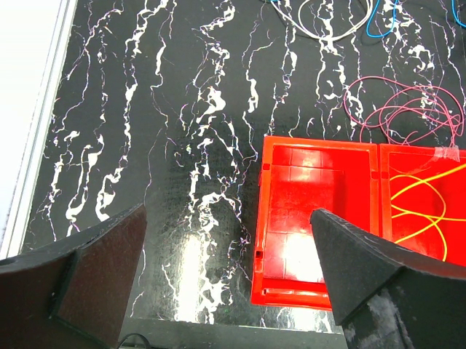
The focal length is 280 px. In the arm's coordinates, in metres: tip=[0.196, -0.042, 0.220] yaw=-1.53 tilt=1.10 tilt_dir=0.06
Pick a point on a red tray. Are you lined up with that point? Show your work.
Red tray: pixel (308, 174)
Where the gripper would land if lowered vertically: (239, 232)
Error right in the picture ≈ 0.089 m
Error up in the picture ≈ 0.074 m
Picture right, in the arm's axes = (cos(yaw), sin(yaw)) = (cos(-1.53), sin(-1.53)) = (0.041, -0.999)
Picture up, in the arm's axes = (-sin(yaw), cos(yaw)) = (0.999, 0.041)
Move = error right · picture right + error up · picture up = 0.089 · (0.041, -0.999) + 0.074 · (0.999, 0.041) = (0.078, -0.086) m
Target = tip + move = (0.196, -0.042) + (0.078, -0.086) = (0.274, -0.128) m
Distance to move = √(0.078² + (-0.086)²) = 0.116 m
Lined up (within 0.02 m)? 0.116 ≥ 0.02, so no
